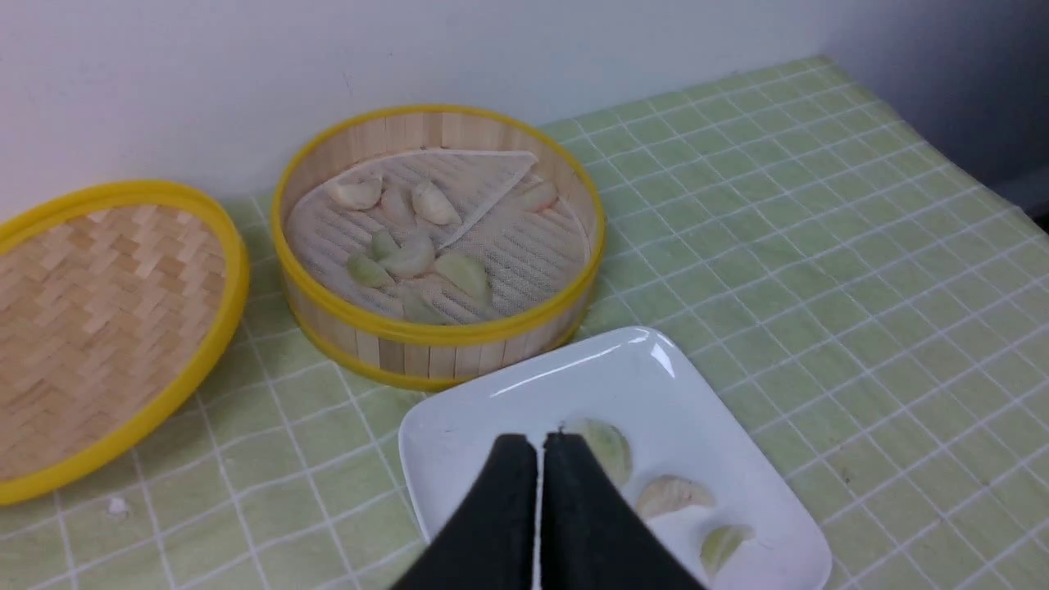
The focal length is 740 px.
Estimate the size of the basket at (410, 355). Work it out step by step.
Physical size ≈ 25.8 cm
Edges: (285, 289), (595, 190)
Apparent size = √((595 - 285)² + (289 - 190)²) = 325 px
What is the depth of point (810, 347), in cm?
62.5
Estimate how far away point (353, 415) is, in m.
0.532
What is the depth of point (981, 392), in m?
0.614
